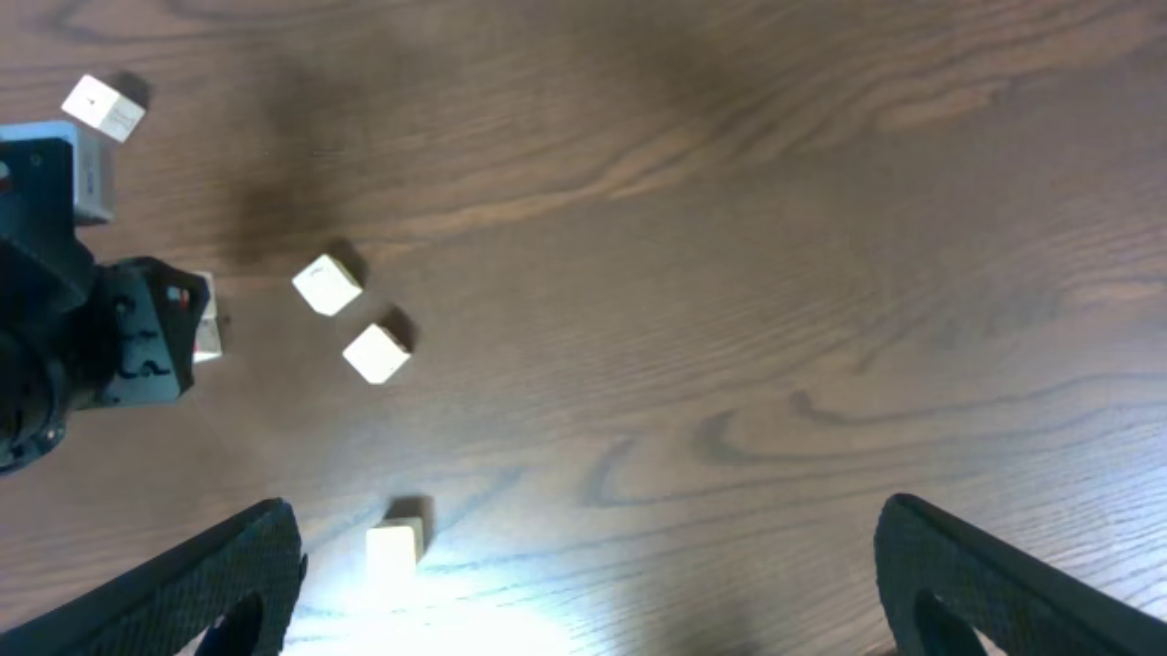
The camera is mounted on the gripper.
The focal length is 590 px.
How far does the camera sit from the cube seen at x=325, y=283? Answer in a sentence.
The depth of the cube seen at x=325, y=283 is 16.4 inches.
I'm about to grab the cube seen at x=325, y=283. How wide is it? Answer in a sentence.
The real-world width of the cube seen at x=325, y=283 is close to 1.4 inches.
